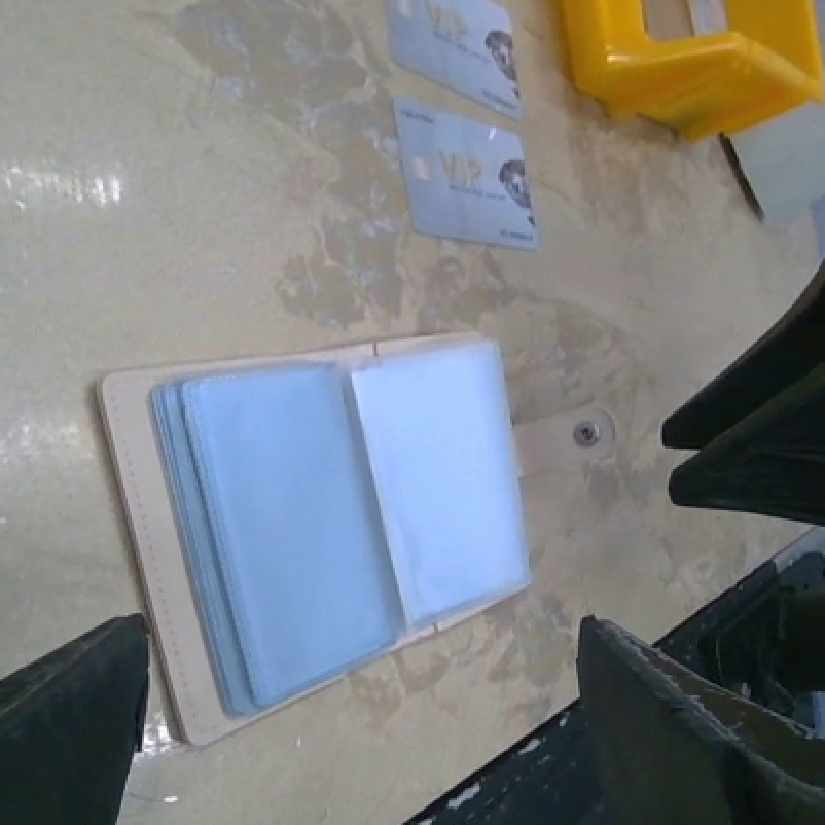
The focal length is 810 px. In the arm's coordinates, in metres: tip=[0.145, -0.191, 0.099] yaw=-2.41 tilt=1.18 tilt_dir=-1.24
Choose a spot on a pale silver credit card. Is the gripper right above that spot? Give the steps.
Pale silver credit card: at (457, 42)
Spot straight below the gripper: (135, 634)
Error right in the picture ≈ 0.128 m
Error up in the picture ≈ 0.252 m
Picture right, in the arm's axes = (cos(yaw), sin(yaw)) = (cos(-2.41), sin(-2.41)) = (-0.744, -0.668)
Picture up, in the arm's axes = (-sin(yaw), cos(yaw)) = (0.668, -0.744)
Move = error right × picture right + error up × picture up = 0.128 × (-0.744, -0.668) + 0.252 × (0.668, -0.744) = (0.073, -0.273) m
New position = tip + move = (0.145, -0.191) + (0.073, -0.273) = (0.218, -0.464) m
Distance to move = √(0.073² + (-0.273)²) = 0.283 m
Lined up (within 0.02 m)? 0.283 ≥ 0.02, so no
